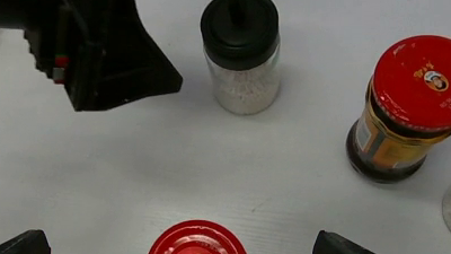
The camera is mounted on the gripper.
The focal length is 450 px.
<question>Quick one: fingertip distance to the orange label at (390, 147)?</question>
<answer>233 mm.</answer>
